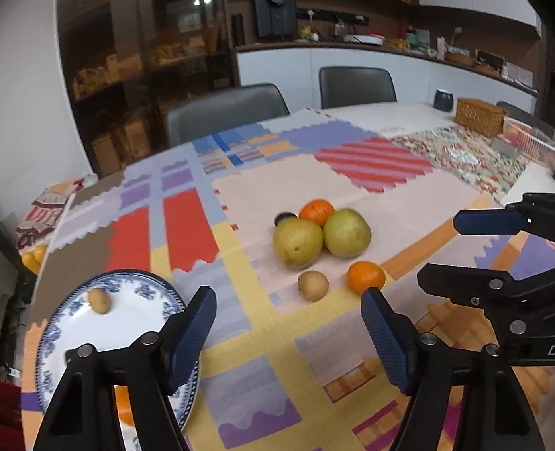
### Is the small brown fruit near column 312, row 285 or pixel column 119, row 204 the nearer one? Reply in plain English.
The closer one is the small brown fruit near column 312, row 285.

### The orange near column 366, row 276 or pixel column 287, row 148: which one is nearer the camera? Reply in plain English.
The closer one is the orange near column 366, row 276.

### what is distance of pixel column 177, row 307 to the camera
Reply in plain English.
Estimated at 203 mm.

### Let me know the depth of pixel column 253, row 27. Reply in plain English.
It's roughly 1147 mm from the lens.

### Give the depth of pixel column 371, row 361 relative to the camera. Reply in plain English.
Somewhere near 160 mm.

